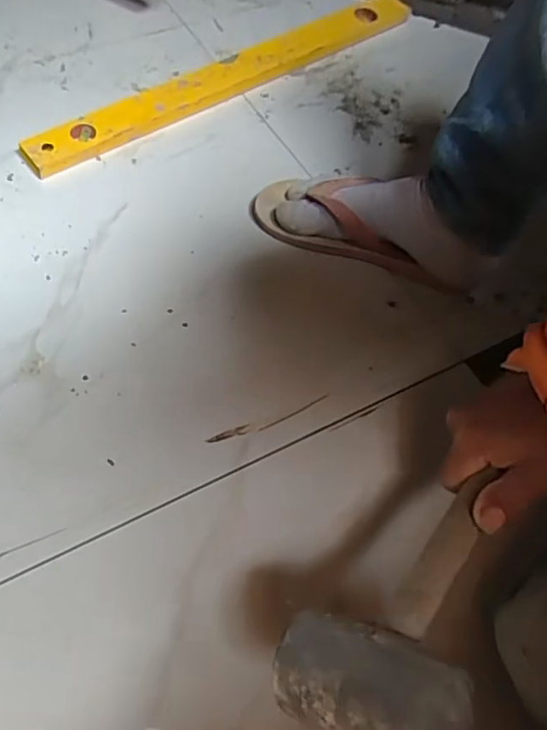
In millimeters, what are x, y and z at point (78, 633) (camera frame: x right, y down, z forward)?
(-147, 200, 424)

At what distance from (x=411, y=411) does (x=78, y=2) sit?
74.2 cm

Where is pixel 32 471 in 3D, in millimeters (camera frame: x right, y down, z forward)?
(-205, 90, 474)

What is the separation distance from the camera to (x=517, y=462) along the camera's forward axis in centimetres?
39.6

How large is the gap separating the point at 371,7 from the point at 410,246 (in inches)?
18.23

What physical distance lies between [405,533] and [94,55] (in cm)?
70.4

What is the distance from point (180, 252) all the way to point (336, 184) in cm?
18.5

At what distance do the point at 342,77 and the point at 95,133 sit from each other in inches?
13.87

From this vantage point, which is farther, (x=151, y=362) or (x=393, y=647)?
(x=151, y=362)

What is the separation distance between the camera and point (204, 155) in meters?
0.708

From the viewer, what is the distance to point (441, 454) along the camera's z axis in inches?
22.43

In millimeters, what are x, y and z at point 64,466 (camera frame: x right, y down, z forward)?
(-180, 87, 482)

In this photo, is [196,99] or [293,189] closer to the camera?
[293,189]

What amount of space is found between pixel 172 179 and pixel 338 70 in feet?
1.028

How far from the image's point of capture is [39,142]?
0.644 metres

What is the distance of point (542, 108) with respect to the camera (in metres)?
0.486

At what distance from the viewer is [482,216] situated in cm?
56.9

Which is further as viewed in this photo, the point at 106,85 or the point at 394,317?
the point at 106,85

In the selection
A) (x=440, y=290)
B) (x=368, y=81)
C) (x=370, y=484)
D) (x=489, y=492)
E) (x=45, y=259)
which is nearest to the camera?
(x=489, y=492)

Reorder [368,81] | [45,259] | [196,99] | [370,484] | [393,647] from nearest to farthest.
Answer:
[393,647] < [370,484] < [45,259] < [196,99] < [368,81]

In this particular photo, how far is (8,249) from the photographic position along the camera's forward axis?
58.4 centimetres

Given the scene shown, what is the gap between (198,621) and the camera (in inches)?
17.60

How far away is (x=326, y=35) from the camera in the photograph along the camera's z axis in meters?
0.834
